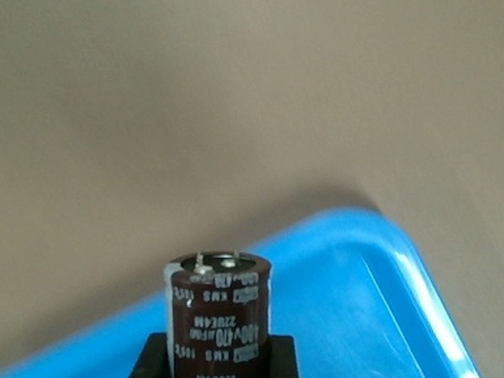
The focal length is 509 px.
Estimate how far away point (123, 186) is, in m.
0.280
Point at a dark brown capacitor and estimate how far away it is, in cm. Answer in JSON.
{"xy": [217, 329], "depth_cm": 13.3}
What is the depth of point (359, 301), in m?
0.275
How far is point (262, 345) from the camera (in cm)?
14.2
